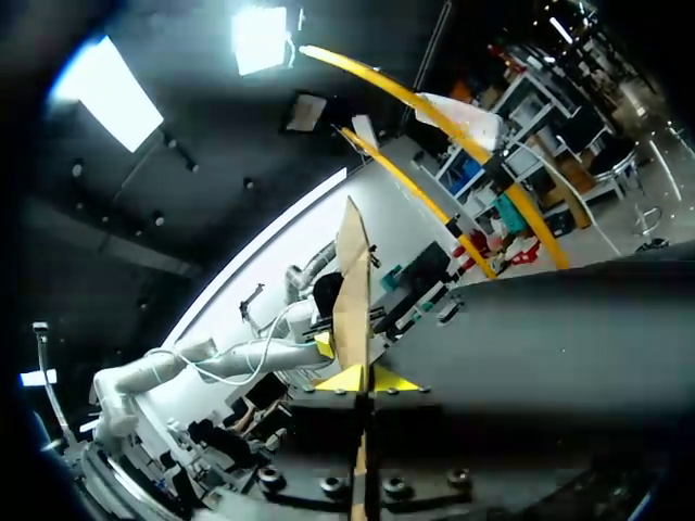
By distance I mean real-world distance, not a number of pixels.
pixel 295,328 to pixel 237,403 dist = 11 feet
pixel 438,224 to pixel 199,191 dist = 11 feet
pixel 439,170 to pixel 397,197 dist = 3 feet
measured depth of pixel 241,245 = 11 feet
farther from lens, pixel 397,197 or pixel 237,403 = pixel 397,197
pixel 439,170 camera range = 11 feet
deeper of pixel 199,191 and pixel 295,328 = pixel 199,191
